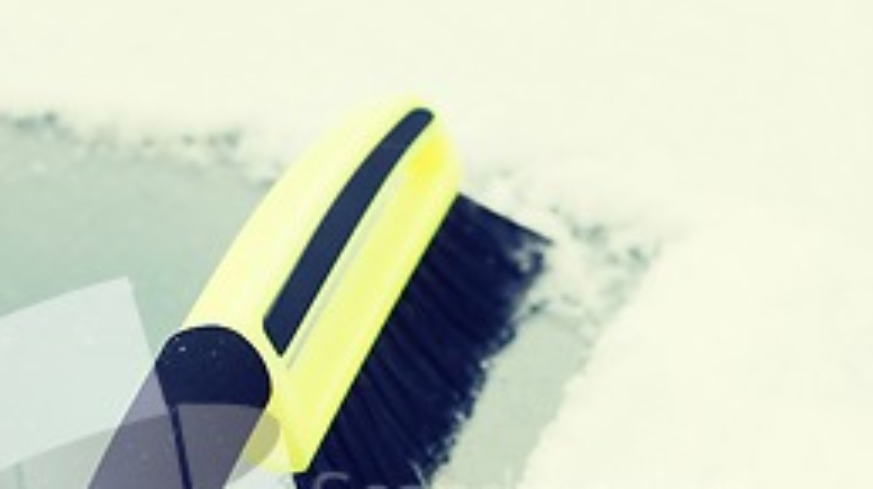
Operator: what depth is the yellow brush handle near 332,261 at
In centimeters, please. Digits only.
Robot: 92.3
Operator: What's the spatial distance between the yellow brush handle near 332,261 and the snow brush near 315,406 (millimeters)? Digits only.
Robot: 60
